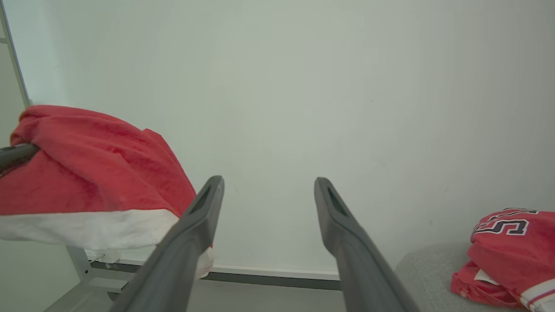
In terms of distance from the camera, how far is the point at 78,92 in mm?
768

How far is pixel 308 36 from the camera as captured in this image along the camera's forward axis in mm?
582

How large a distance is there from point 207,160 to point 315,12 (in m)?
0.51

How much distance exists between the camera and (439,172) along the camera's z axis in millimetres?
591

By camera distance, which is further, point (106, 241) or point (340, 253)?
point (106, 241)

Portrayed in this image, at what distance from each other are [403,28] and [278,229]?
0.63m

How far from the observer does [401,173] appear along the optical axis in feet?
2.01

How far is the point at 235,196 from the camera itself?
2.421ft

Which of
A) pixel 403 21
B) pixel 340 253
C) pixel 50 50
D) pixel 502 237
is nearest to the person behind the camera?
pixel 340 253

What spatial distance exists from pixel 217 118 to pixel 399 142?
1.657 feet

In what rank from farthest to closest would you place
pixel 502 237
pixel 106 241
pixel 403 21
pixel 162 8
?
1. pixel 162 8
2. pixel 403 21
3. pixel 502 237
4. pixel 106 241

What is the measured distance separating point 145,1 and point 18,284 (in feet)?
2.96

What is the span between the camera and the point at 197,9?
24.39 inches

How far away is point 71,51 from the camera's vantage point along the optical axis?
0.73 metres

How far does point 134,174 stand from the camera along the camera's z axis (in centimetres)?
19.3

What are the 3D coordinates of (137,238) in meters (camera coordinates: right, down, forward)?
(-0.107, 0.062, 0.167)

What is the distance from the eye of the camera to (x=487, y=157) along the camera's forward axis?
558 mm

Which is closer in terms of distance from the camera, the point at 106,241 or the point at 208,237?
the point at 208,237

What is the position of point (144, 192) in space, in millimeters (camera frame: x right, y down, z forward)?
(-111, 31, 186)

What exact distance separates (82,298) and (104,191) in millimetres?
982

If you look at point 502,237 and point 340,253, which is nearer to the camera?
point 340,253

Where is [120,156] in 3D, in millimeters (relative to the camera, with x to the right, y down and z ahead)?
(-137, 0, 194)

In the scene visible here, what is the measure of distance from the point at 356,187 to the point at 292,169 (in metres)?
0.18
